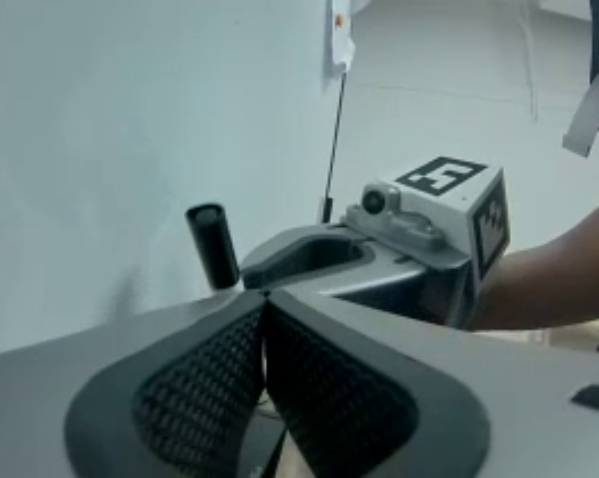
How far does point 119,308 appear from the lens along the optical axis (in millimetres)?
153

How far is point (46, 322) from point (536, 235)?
2.665 metres

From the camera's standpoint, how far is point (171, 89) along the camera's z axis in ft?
0.479

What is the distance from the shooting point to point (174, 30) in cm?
13.2

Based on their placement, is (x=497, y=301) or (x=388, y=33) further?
(x=388, y=33)

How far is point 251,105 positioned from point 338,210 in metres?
2.076

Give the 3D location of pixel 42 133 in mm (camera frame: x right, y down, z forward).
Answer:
(-79, -27, 86)

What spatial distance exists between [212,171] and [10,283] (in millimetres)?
142

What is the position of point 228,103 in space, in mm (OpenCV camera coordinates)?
(-47, -88, 211)

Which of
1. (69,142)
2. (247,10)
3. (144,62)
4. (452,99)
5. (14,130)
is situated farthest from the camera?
(452,99)

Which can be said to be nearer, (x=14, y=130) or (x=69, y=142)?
(x=14, y=130)

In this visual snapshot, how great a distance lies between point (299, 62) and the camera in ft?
1.197

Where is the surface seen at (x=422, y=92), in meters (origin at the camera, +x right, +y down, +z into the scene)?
(0.895, -0.985, 2.219)

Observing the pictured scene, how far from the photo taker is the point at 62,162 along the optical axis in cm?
9.8

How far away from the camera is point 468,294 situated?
216 mm

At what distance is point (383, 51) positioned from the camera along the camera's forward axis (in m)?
2.237

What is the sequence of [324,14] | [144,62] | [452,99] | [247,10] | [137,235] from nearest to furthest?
1. [144,62]
2. [137,235]
3. [247,10]
4. [324,14]
5. [452,99]

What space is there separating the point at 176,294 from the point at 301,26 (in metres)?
0.314

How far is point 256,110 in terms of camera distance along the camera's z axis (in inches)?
10.41

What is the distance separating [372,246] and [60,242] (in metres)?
0.171

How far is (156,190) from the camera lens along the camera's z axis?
0.157 meters

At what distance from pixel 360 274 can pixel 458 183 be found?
0.097 meters
